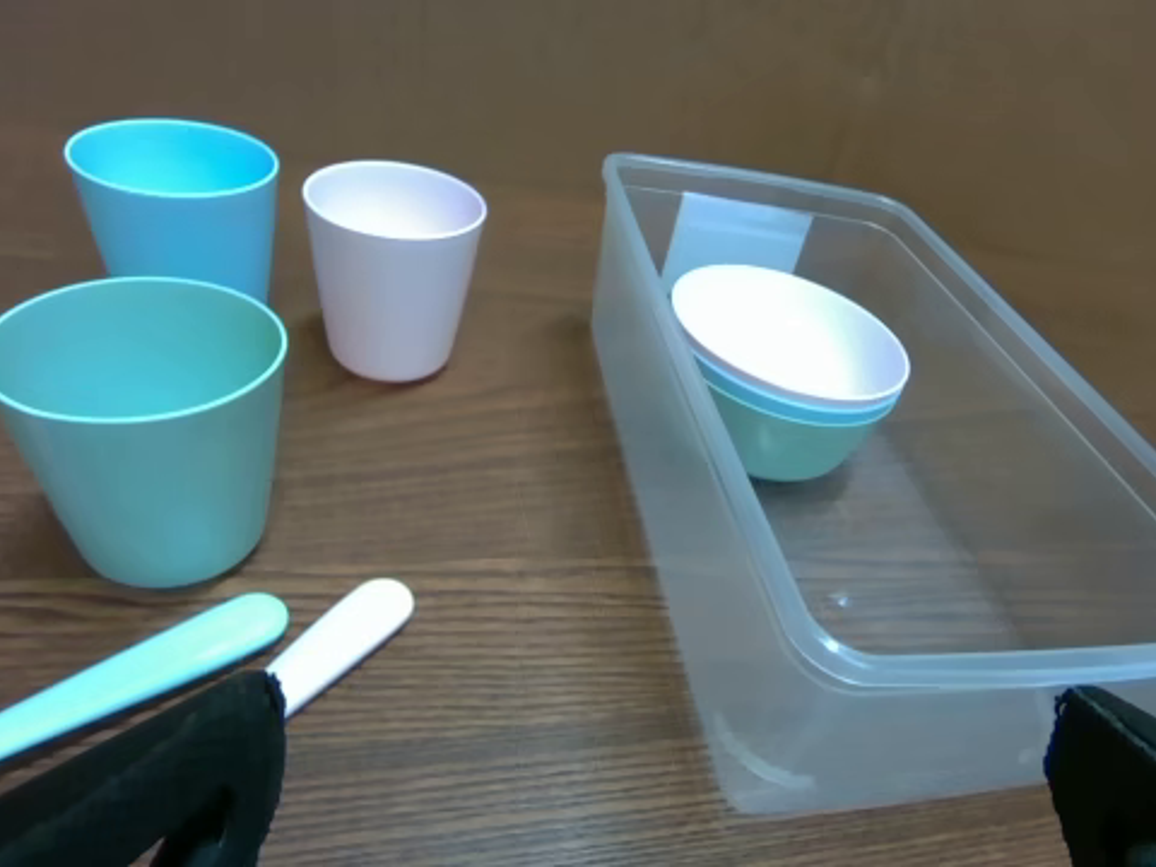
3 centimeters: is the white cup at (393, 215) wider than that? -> Yep.
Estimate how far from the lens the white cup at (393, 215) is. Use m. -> 0.371 meters.
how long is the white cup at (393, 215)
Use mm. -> 102 millimeters.
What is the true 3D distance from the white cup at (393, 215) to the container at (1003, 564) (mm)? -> 330 millimeters.
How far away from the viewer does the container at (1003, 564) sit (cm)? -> 36.2 centimeters.
